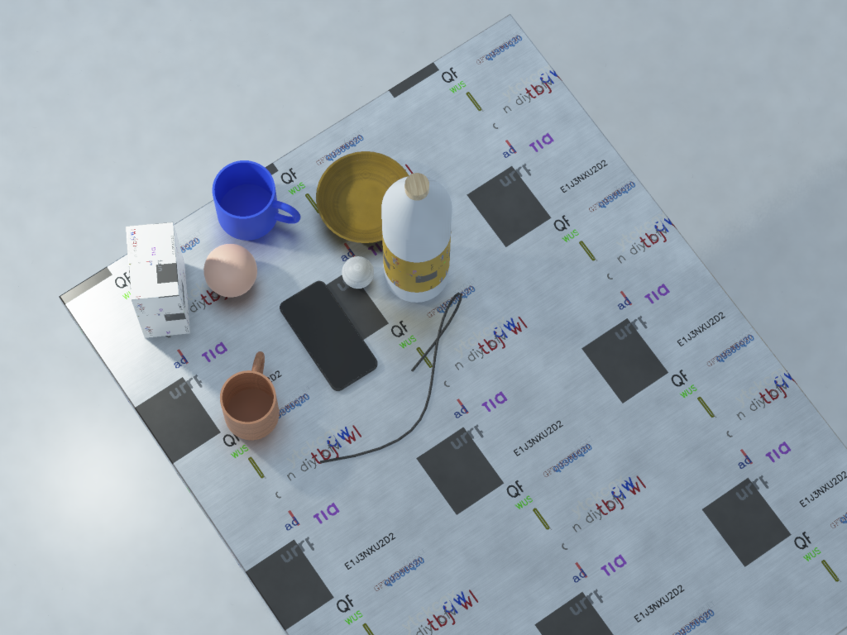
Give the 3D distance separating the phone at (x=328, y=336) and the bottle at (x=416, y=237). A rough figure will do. approximately 0.3 metres
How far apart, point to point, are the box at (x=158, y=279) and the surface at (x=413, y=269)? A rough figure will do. approximately 0.3 metres
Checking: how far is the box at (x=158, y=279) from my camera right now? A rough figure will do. approximately 2.9 metres
